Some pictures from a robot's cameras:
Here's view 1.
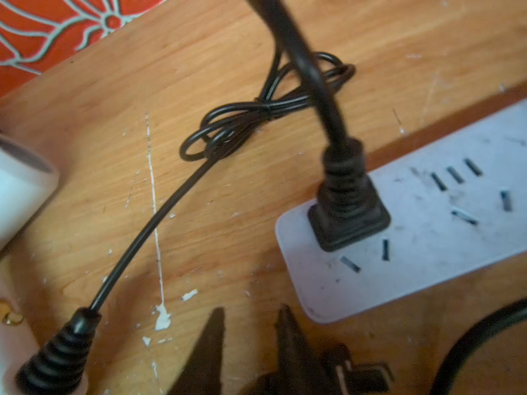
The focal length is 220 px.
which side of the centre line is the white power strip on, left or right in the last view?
right
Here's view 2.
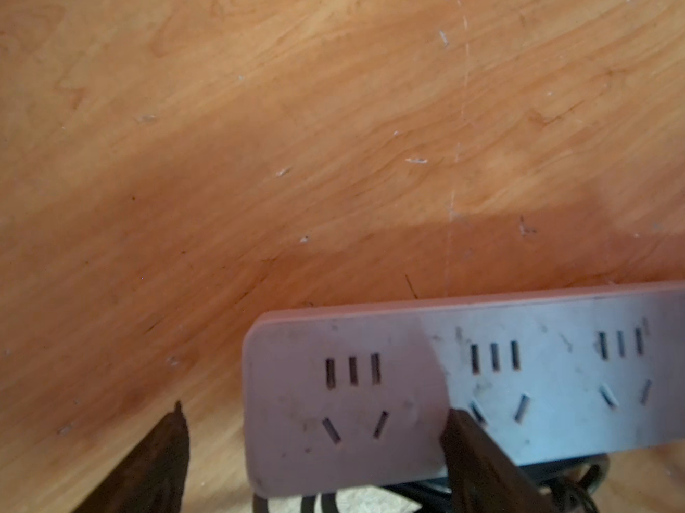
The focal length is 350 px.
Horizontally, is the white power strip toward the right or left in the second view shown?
right
